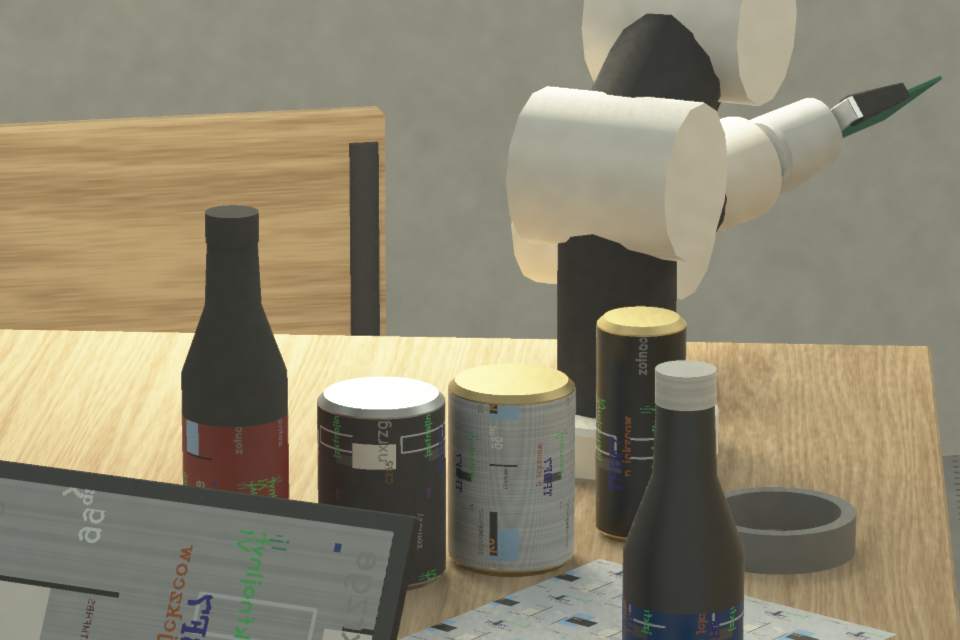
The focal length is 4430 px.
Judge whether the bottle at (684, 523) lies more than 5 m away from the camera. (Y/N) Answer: N.
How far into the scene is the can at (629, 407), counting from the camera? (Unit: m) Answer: 2.60
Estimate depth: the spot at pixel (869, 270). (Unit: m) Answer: 5.85
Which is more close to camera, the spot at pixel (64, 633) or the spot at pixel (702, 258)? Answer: spot at pixel (64, 633)
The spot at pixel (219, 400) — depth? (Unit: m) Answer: 2.46
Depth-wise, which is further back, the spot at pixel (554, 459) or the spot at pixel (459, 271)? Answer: spot at pixel (459, 271)
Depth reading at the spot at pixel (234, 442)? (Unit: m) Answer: 2.47
